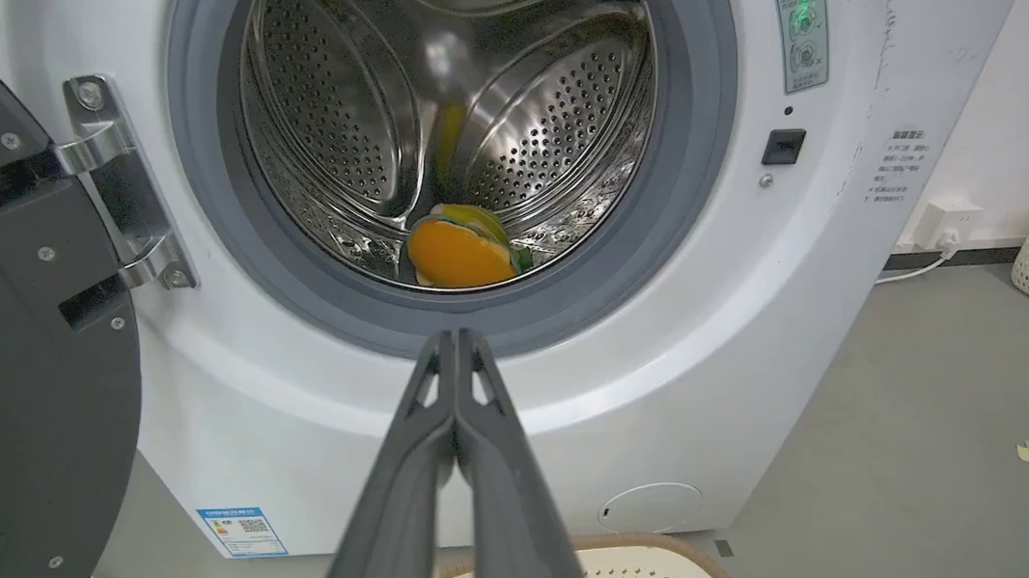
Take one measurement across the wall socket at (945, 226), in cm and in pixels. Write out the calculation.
Physical span ~ 10.5 cm
Edges: (934, 249), (959, 199)
Span in the image = sqrt((959 - 934)**2 + (249 - 199)**2) = 56 px
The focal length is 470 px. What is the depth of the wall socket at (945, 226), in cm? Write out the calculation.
Depth = focal length * physical span / span in the image = 470 * 10.5 / 56 = 88.1 cm
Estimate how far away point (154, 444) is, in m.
0.421
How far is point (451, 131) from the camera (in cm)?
65.1
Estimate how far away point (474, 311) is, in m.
0.427
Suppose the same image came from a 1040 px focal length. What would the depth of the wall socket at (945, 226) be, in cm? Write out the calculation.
Depth = focal length * physical span / span in the image = 1040 * 10.5 / 56 = 195.0 cm
